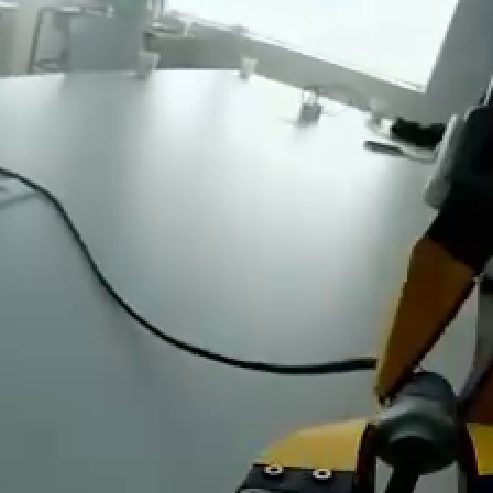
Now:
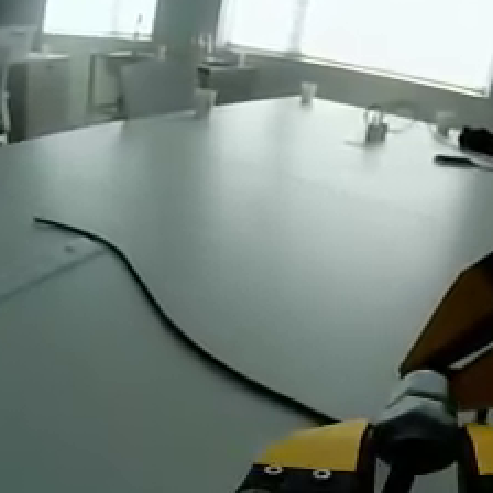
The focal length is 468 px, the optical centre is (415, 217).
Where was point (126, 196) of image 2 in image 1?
[62, 146]
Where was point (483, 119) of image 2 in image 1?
[416, 113]
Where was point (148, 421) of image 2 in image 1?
[68, 364]
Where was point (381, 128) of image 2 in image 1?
[315, 109]
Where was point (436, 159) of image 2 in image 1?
[366, 144]
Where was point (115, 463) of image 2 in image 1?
[33, 403]
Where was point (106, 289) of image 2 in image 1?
[35, 232]
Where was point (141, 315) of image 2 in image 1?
[68, 261]
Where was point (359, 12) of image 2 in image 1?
out of view
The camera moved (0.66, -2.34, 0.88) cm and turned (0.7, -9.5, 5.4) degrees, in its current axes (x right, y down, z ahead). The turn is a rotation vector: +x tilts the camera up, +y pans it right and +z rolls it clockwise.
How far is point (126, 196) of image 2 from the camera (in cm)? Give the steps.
In image 1: (62, 146)
Lens distortion: too large to triangulate
Depth: about 67.4 cm
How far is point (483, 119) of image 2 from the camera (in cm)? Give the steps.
In image 1: (416, 113)
Lens distortion: small
Without the rotation = (416, 113) rotated by (-0.7, 9.5, -5.4) degrees = (484, 114)
Shift in y = 114 - 119 = -5 px, too small to triangulate
Depth: about 236.2 cm
